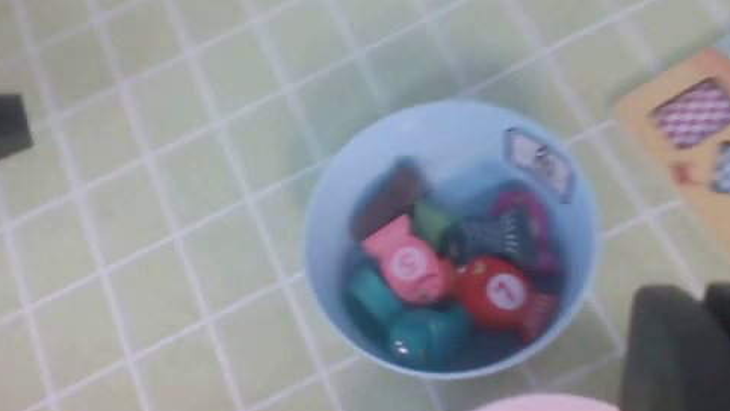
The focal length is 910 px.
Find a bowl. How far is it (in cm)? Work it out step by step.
Location: (460, 141)
Opposite edges: (304, 238), (597, 238)
Apparent size = 597 − 304 = 293 px
True size ≈ 11.8 cm
Distance from the camera = focal length × true size / apparent size = 910 × 11.8 / 293 = 36.6 cm
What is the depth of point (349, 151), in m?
0.390
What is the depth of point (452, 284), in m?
0.387
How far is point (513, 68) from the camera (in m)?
0.442
